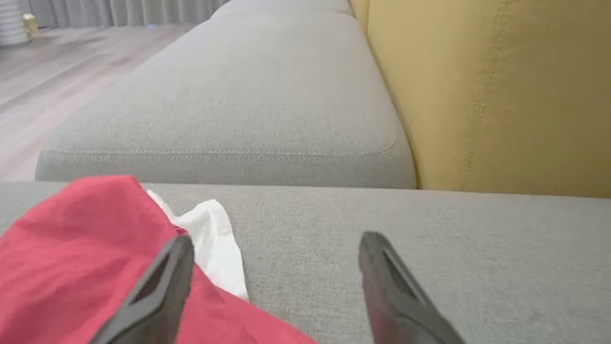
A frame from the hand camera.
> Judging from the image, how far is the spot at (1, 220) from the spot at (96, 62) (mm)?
2466
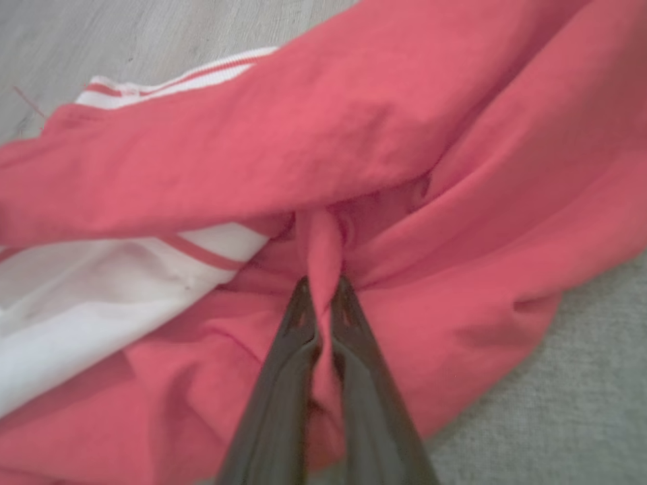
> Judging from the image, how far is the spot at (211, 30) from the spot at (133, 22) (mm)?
250
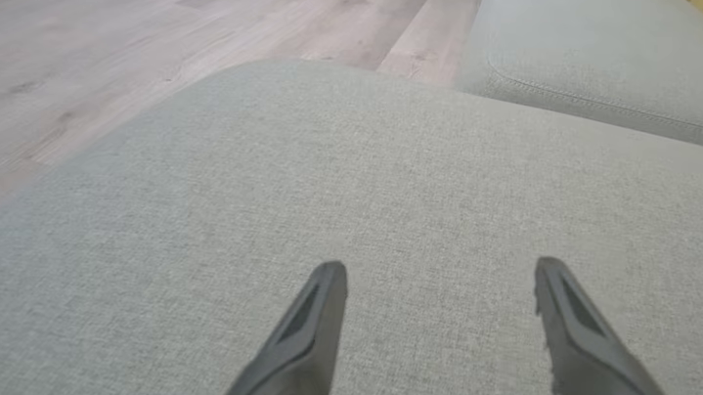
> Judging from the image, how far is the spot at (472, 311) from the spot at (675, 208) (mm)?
182
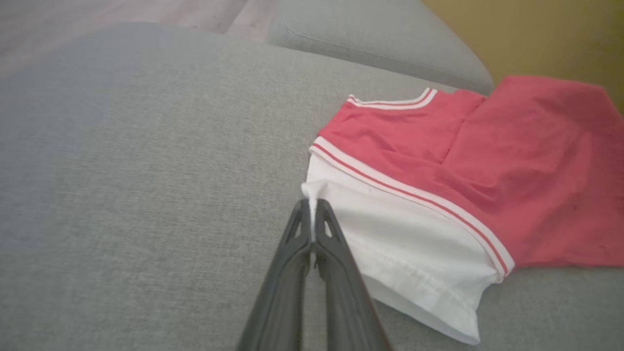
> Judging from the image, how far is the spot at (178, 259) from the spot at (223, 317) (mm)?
40
